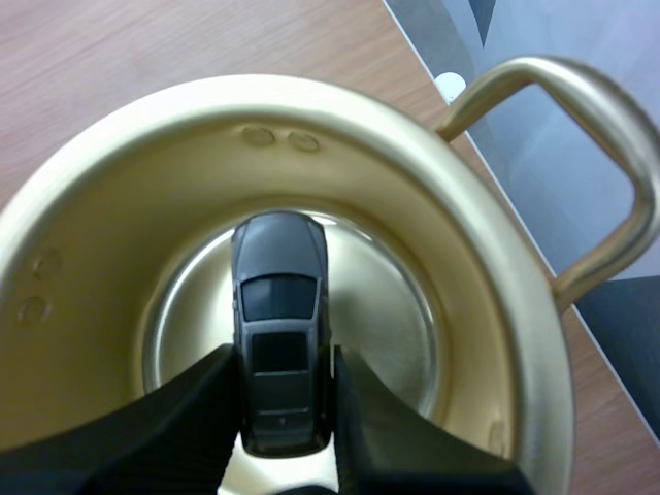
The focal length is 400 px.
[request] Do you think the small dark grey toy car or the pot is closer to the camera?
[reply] small dark grey toy car
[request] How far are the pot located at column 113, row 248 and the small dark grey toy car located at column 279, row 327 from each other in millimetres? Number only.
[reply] 76
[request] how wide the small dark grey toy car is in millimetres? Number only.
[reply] 25
